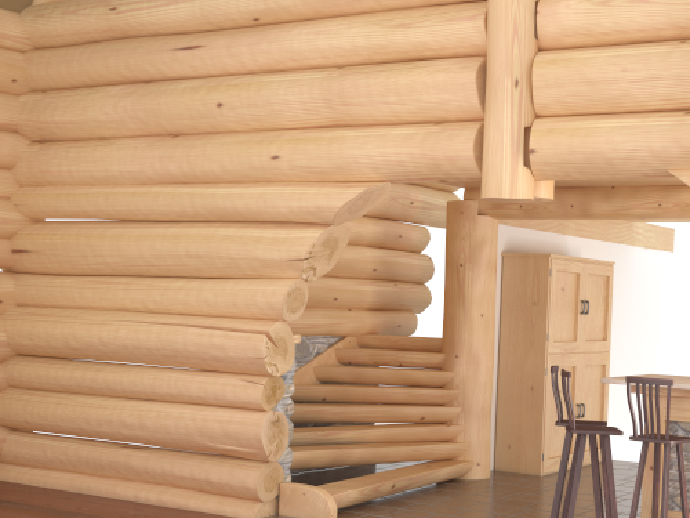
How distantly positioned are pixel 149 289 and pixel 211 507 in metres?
2.03

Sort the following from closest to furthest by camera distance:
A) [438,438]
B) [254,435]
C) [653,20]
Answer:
[653,20], [254,435], [438,438]

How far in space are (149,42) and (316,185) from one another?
2.29 m

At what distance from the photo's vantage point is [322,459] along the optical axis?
10960 millimetres

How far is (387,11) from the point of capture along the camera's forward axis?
382 inches

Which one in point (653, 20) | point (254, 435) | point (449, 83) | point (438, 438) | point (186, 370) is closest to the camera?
point (653, 20)

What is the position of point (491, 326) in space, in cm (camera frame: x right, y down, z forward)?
(155, 72, 1285)

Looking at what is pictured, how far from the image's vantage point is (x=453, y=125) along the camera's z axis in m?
9.18

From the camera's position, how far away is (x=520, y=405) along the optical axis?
43.4 feet

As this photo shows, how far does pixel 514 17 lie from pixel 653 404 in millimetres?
3348

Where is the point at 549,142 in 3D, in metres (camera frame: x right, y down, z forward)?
(1.45, -0.82, 8.64)

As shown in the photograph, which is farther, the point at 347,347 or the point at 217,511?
the point at 347,347

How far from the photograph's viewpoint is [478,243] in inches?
502

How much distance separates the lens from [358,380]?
12.8m

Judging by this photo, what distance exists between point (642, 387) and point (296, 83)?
364cm

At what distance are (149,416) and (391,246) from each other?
167 inches

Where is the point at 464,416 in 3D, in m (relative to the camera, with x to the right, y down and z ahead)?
(1.25, 1.64, 12.65)

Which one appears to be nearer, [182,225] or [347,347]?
[182,225]

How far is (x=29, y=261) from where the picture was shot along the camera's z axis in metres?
11.8

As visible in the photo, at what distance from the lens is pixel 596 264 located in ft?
46.5

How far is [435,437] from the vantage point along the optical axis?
12.5 metres

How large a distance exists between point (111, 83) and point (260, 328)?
2.88m
